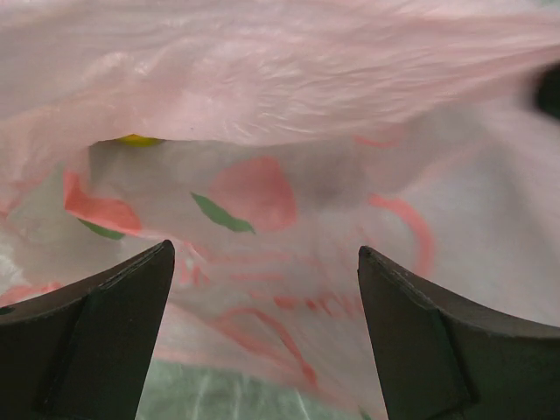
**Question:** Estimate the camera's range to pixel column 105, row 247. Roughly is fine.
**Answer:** Depth: 10 inches.

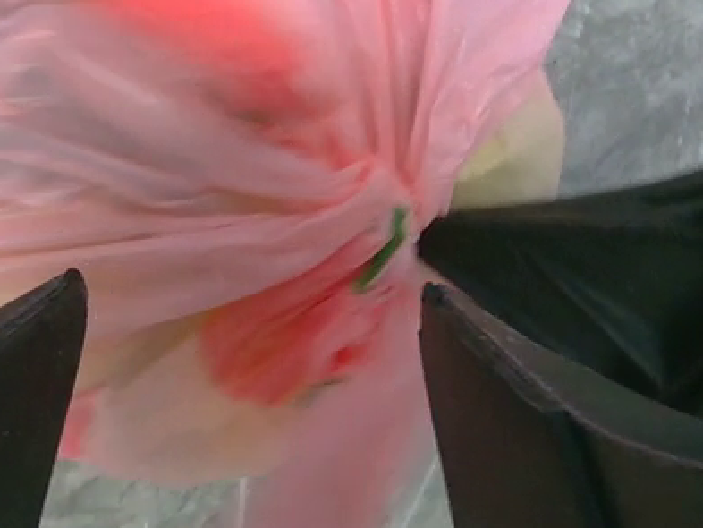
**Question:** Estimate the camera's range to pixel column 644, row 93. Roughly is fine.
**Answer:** Depth: 14 inches.

